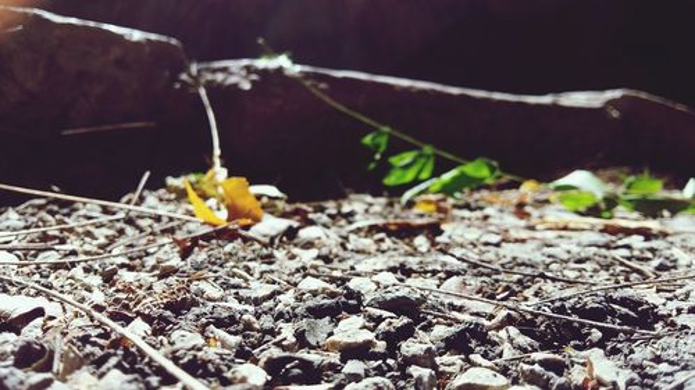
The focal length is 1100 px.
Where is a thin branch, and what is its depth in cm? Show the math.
Location: (514, 271)
Opposite edges: (439, 251), (595, 283)
Apparent size = sqrt((595 - 439)**2 + (283 - 251)**2) = 159 px
Actual size ~ 8.3 cm
Depth = focal length * actual size / apparent size = 1100 * 8.3 / 159 = 57.4 cm
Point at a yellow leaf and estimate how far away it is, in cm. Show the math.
Location: (202, 207)
Opposite edges: (184, 179), (217, 225)
Apparent size = sqrt((217 - 184)**2 + (225 - 179)**2) = 57 px
Actual size ~ 3.4 cm
Depth = focal length * actual size / apparent size = 1100 * 3.4 / 57 = 65.6 cm
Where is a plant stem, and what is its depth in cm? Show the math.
Location: (371, 121)
Opposite edges: (257, 40), (524, 179)
Apparent size = sqrt((524 - 257)**2 + (179 - 40)**2) = 301 px
Actual size ~ 23.2 cm
Depth = focal length * actual size / apparent size = 1100 * 23.2 / 301 = 84.8 cm
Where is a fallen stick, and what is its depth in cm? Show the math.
Location: (533, 311)
Opposite edges: (394, 283), (655, 333)
Apparent size = sqrt((655 - 394)**2 + (333 - 283)**2) = 266 px
Actual size ~ 12.9 cm
Depth = focal length * actual size / apparent size = 1100 * 12.9 / 266 = 53.3 cm
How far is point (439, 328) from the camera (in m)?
0.517
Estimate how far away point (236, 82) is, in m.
0.852
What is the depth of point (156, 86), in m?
0.816
